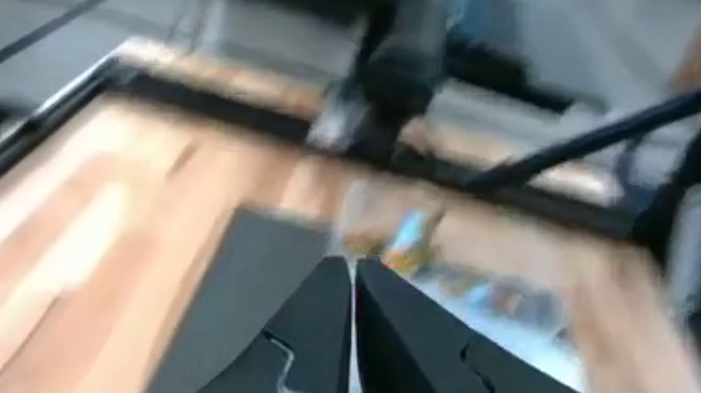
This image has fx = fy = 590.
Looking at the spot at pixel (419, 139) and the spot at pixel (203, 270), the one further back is the spot at pixel (419, 139).
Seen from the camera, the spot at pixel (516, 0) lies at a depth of 52.1 in.
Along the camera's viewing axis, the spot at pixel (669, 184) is 28.8 in out.
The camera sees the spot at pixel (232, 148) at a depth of 28.2 in.
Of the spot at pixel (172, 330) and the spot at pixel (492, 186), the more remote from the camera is the spot at pixel (492, 186).
